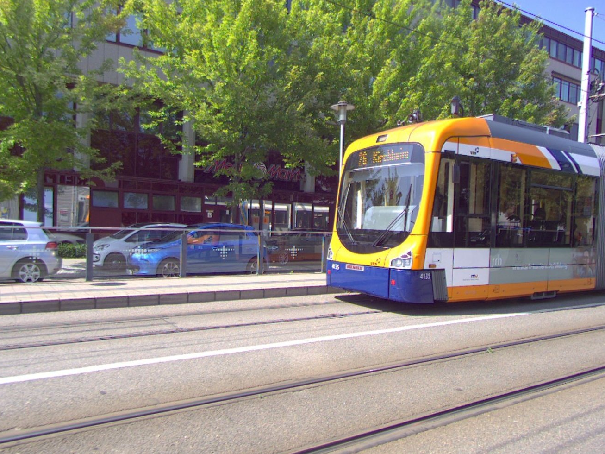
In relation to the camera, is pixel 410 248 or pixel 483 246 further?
pixel 483 246

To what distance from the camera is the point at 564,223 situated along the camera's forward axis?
10098 millimetres

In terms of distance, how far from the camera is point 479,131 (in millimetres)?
8088

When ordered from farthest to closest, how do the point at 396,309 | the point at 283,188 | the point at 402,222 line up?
the point at 283,188
the point at 402,222
the point at 396,309

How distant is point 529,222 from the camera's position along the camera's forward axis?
921 cm

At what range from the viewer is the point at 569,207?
1007 centimetres

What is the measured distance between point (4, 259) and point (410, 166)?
855cm

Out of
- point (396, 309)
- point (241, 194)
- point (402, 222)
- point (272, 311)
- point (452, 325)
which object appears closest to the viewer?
point (452, 325)

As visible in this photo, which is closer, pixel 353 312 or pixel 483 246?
pixel 353 312

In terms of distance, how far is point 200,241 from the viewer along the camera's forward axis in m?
11.9

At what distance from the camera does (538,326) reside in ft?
21.6

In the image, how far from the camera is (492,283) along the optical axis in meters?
8.35

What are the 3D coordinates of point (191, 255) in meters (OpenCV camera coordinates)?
(-2.90, 0.72, 11.64)

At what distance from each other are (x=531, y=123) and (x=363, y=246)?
421 centimetres

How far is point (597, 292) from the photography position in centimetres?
1056

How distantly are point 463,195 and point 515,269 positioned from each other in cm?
192

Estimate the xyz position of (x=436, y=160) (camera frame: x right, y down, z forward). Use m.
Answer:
(2.15, -1.02, 7.67)

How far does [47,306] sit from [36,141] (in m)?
7.38

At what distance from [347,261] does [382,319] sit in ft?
7.49

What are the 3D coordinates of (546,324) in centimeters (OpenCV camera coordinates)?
(342, 133, 678)

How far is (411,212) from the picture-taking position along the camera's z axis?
818 cm

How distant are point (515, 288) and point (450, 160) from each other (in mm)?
2558

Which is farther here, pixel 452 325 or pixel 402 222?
pixel 402 222
